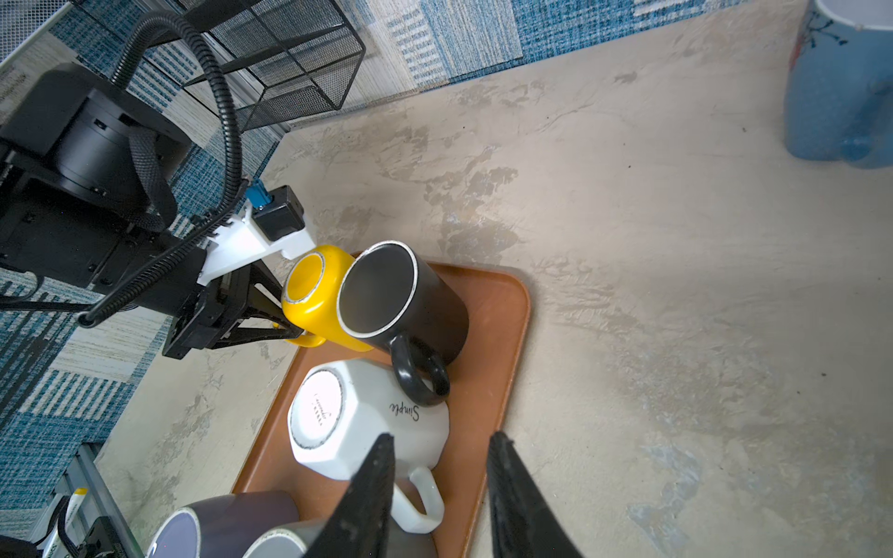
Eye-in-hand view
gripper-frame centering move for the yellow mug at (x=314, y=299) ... Left: 0.11 m, down: 0.06 m.
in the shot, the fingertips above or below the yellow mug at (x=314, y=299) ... Below.
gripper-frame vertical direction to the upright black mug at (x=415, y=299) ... Down.
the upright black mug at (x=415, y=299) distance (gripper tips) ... 0.14 m.
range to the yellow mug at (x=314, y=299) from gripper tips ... 0.22 m.
